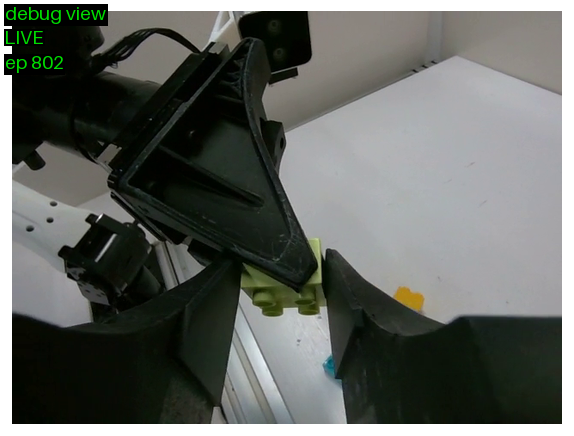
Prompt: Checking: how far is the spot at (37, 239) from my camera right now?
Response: ~35.6 cm

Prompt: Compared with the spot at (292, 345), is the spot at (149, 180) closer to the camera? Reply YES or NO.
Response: YES

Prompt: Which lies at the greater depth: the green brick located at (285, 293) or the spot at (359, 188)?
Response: the spot at (359, 188)

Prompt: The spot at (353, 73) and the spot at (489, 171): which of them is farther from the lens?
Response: the spot at (353, 73)

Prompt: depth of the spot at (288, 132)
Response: ~72.7 cm

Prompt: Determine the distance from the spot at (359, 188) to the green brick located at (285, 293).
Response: ~44.9 cm

